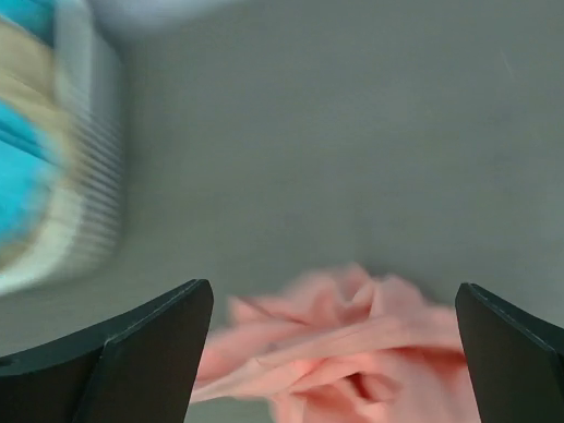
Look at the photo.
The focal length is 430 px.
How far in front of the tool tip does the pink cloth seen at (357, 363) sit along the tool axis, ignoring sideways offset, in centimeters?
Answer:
6.9
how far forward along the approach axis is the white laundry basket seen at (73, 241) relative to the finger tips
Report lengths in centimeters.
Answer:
19.6
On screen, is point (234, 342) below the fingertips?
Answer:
yes
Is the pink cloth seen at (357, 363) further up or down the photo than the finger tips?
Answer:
down
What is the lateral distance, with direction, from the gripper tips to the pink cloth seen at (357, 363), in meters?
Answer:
0.018 right
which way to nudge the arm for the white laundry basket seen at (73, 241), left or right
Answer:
left
